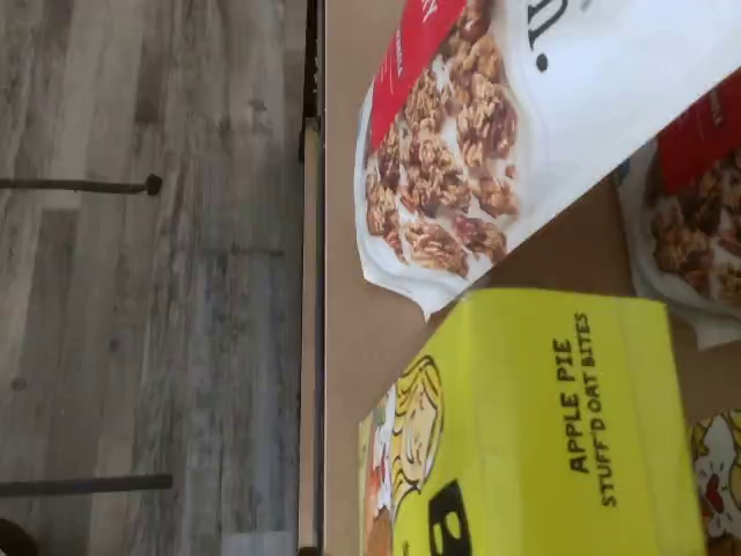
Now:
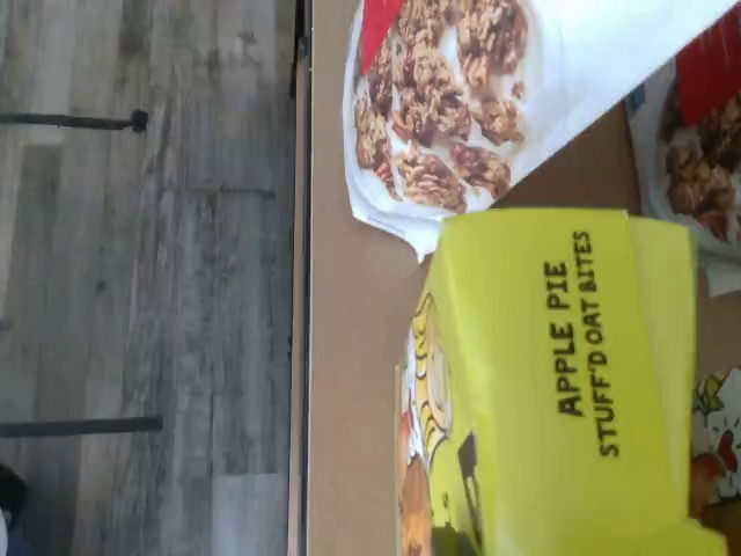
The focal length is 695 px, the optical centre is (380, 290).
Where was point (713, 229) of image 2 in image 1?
[697, 287]
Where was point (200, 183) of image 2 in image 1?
[212, 244]
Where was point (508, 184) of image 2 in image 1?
[505, 251]
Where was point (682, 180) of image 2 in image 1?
[666, 243]
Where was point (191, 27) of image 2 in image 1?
[204, 96]
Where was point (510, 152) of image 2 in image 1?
[505, 223]
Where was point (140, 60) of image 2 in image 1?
[155, 128]
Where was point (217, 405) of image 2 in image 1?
[226, 462]
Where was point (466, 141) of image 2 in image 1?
[466, 213]
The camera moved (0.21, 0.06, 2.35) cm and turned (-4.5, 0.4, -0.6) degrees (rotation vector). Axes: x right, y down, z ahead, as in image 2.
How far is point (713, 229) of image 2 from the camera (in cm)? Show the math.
Same point in image 1: (697, 287)
Lens distortion: small
Without the rotation = (697, 287) rotated by (4.5, -0.4, 0.6) degrees = (692, 236)
Disparity in x = 692 - 713 = -21 px
Pixels from centre = 692 - 380 = 312 px
Depth = (focal length * move right - pixels from centre * move ahead) / disparity = (695 * 0.21 - 312 * 2.35) / (-21) = (145.95 - 733.2) / (-21) = -587.25 / (-21) = 28.0 cm
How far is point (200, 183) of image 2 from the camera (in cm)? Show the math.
Same point in image 1: (212, 244)
Lens distortion: small
Without the rotation = (212, 244) rotated by (4.5, -0.4, 0.6) degrees = (206, 187)
Disparity in x = 206 - 200 = 6 px, too small to triangulate
Depth ~ 107.6 cm
